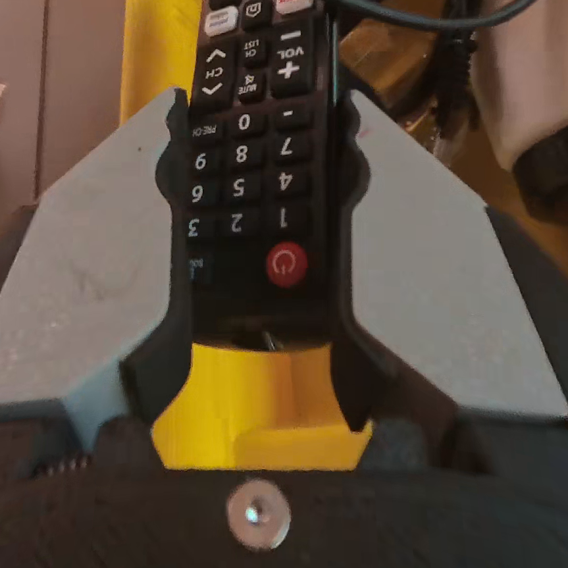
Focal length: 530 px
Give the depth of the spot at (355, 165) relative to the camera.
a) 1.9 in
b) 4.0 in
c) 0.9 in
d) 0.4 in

b

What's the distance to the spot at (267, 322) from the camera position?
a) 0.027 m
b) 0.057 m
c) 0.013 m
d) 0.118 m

d

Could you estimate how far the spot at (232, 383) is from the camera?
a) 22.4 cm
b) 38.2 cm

a

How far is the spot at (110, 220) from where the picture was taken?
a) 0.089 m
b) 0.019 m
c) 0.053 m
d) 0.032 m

a

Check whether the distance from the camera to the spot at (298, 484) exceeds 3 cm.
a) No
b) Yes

b

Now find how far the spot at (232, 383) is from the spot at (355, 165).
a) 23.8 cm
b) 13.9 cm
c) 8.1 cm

b

